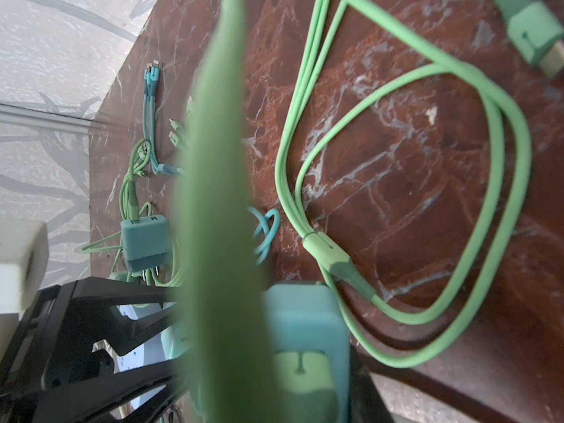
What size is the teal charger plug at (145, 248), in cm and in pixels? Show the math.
Actual size ≈ 4.9 cm
Edges: (141, 217), (149, 268)
Apparent size = √((149 - 141)² + (268 - 217)²) = 52 px
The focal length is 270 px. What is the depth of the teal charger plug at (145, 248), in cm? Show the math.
Distance = focal length × actual size / apparent size = 270 × 4.9 / 52 = 25.4 cm
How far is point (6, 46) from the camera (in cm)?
44.6
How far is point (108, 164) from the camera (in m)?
0.51
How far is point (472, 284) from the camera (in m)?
0.10
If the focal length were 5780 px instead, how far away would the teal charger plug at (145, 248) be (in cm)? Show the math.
Distance = focal length × actual size / apparent size = 5780 × 4.9 / 52 = 544.7 cm
